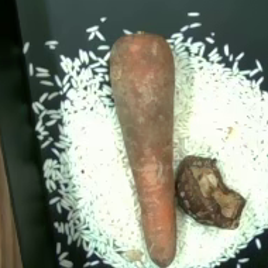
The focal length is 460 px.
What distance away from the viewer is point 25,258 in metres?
0.251

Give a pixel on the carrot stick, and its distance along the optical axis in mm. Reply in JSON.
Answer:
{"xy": [148, 130], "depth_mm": 230}

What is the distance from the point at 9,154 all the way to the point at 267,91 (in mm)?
147

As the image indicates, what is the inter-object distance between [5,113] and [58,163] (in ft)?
0.133

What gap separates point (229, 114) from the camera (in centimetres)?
26.1

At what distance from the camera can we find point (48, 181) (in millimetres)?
264

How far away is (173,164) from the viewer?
0.860 ft

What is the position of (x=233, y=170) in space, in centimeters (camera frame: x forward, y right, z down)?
(26.6, 5.9, 2.1)

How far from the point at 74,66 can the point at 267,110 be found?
113 millimetres

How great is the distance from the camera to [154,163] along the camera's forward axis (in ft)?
0.778

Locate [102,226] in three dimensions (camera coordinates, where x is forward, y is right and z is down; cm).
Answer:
(26.8, -1.8, 5.3)

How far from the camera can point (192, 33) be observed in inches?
10.05

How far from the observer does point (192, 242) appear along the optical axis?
0.271 m

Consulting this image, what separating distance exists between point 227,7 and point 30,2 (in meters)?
0.108

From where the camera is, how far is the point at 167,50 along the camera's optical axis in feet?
0.753
